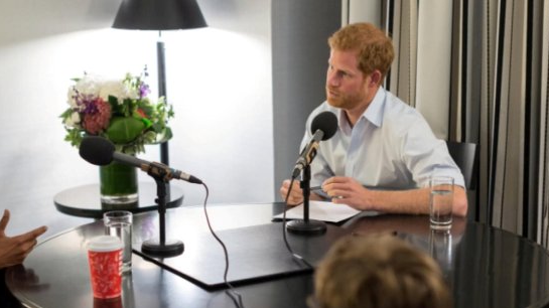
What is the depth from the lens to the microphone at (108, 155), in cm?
213.5
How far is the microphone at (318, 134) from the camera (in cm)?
233.8
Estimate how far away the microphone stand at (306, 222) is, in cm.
239.6
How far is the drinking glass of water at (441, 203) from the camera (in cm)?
238.9
